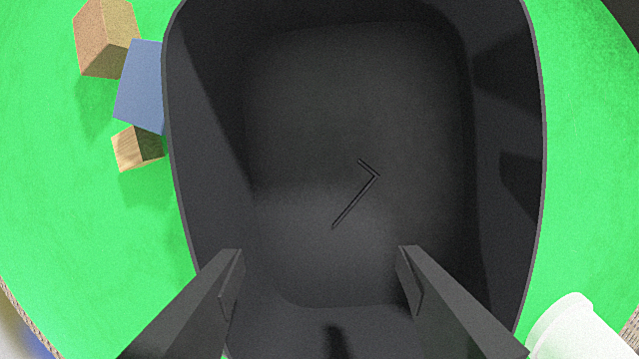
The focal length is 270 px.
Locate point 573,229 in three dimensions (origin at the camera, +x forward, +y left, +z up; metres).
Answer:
(0.163, -0.228, -0.045)

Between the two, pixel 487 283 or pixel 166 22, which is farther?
pixel 166 22

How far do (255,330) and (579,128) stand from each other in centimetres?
28.8

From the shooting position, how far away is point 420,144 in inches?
6.36

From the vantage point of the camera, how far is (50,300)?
260 mm

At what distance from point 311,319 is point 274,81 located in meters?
0.167

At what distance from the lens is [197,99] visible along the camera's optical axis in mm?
111

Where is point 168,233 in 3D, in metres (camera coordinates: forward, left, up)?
(0.196, 0.125, -0.045)

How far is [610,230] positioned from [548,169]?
0.137m

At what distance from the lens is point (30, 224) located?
229 millimetres

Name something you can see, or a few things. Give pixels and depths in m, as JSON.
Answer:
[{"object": "box", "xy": [104, 37], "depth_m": 0.125}, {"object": "hex key", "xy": [360, 192], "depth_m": 0.169}, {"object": "bin", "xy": [301, 141], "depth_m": 0.168}, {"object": "block", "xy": [141, 87], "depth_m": 0.127}]

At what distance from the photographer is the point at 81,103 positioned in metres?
0.183

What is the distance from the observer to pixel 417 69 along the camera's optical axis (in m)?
0.153

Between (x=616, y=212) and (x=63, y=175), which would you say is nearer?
(x=616, y=212)

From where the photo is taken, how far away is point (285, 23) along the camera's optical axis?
141 millimetres

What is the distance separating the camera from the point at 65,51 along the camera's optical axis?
17.4 cm

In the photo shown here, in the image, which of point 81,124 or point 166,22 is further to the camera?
point 81,124

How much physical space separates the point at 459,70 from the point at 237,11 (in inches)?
5.28
